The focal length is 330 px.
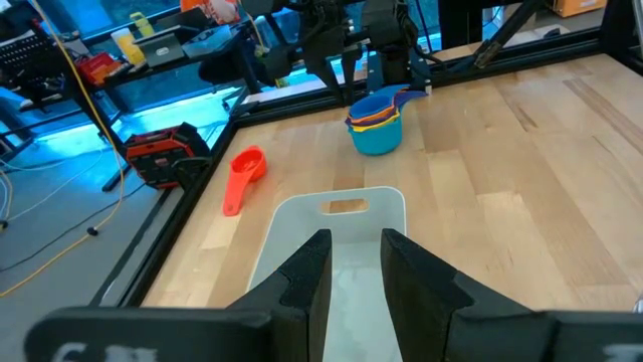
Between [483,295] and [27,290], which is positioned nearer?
[483,295]

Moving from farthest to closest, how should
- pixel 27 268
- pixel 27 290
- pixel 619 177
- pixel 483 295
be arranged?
1. pixel 27 268
2. pixel 27 290
3. pixel 619 177
4. pixel 483 295

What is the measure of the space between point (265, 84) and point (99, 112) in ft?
3.802

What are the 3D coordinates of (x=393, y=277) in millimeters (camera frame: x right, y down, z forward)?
(19, 26, 90)

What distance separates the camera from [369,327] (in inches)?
12.63

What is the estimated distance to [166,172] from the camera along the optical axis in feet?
7.397

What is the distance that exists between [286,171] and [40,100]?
2402mm

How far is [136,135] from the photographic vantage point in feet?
7.368

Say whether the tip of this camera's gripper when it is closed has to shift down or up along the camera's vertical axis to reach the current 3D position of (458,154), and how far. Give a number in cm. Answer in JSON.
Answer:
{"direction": "up", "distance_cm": 6.2}

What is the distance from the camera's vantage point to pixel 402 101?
0.514 meters

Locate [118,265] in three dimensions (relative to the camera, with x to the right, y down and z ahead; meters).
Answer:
(-1.185, 0.471, 1.850)

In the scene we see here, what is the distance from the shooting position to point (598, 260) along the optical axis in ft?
1.004

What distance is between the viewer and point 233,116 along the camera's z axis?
0.759 meters

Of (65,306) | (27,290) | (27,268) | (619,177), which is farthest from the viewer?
(27,268)

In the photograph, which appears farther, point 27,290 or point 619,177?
point 27,290

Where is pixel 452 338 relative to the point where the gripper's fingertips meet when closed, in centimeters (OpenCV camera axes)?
(1.3, 0.8, -5.2)

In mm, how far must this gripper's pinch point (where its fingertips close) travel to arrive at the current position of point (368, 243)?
292

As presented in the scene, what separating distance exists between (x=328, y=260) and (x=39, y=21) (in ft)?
8.092

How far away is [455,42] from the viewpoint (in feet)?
3.234

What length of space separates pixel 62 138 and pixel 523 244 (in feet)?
15.607

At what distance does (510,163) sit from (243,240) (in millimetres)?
379

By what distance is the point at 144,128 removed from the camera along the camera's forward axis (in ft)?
10.822

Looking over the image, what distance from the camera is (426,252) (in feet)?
0.282

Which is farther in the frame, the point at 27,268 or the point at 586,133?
the point at 27,268

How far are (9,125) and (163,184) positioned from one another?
2.837 metres

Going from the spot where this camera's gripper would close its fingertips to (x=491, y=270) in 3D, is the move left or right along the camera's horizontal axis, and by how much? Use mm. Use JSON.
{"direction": "right", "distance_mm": 159}

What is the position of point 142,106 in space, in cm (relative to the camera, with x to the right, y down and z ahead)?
(-201.4, -85.8, 356.5)
